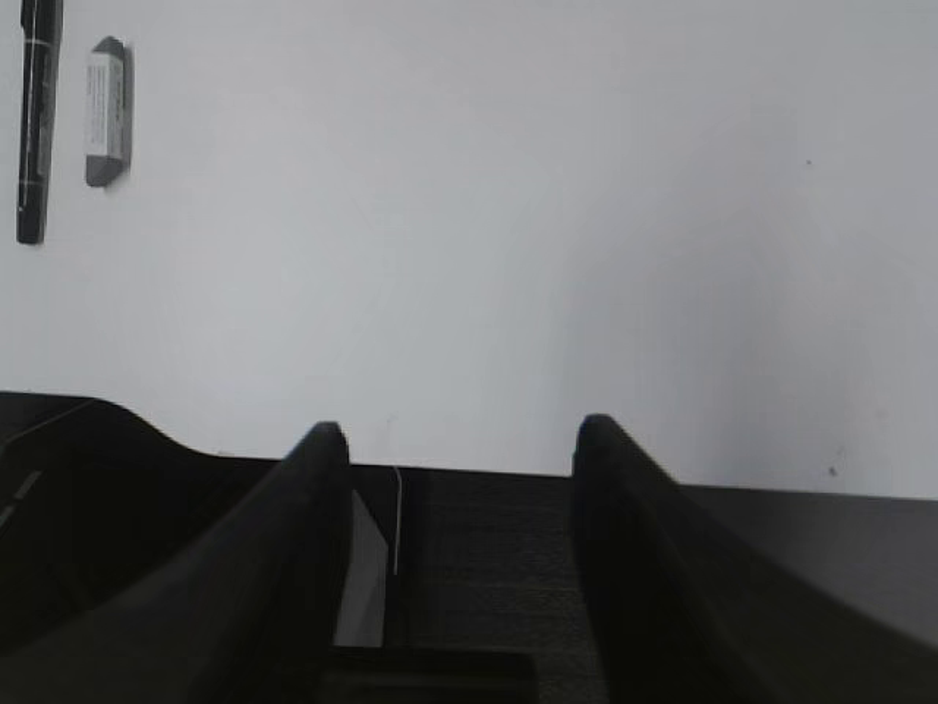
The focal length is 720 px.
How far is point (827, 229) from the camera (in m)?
0.337
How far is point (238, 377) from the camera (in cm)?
33.6
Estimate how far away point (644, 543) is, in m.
0.085
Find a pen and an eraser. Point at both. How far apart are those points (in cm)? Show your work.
Pen: at (32, 119), depth ≈ 31.8 cm
Eraser: at (103, 110), depth ≈ 31.2 cm
Difference across the image ≈ 3.4 cm
Depth difference = 31.8 - 31.2 = 0.6 cm
Straight-line distance = √(difference across the image² + depth difference²) = √(3.4² + 0.6²) = 3.5 cm
